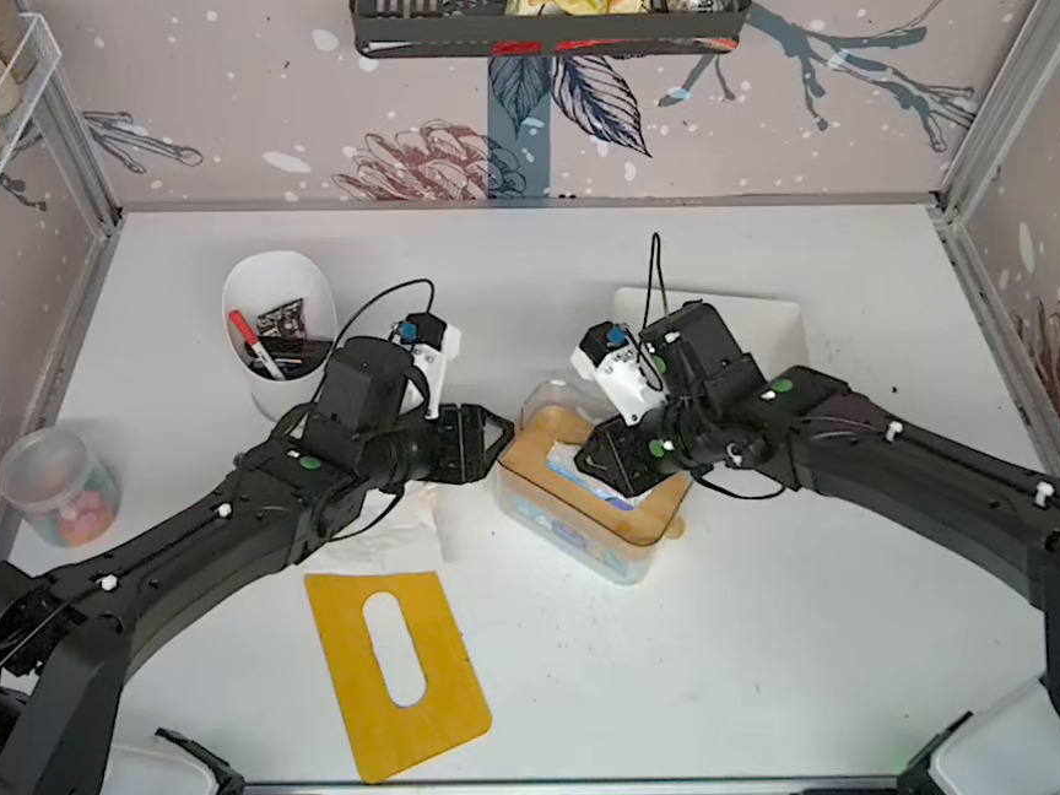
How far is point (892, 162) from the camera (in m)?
1.246
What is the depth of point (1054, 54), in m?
1.058
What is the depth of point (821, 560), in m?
0.912
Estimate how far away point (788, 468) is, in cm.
62.0
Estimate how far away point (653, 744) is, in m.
0.800
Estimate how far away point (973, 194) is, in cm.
123.6
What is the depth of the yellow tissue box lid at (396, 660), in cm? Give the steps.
True span ≈ 13.3 cm
Edge pixels: (327, 683), (464, 637)
Span in pixels = √((464 − 327)² + (683 − 637)²) = 145 px
Focal length ≈ 890 px
Depth = focal length × true span / span in pixels = 890 × 13.3 / 145 = 81.6 cm
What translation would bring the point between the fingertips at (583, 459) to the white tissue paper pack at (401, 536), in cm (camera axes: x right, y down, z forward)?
-17.5, 7.1, -1.4
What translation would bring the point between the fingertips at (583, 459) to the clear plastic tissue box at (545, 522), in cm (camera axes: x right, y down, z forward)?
-3.5, 7.0, 3.3
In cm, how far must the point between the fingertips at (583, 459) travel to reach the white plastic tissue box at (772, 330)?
31.0
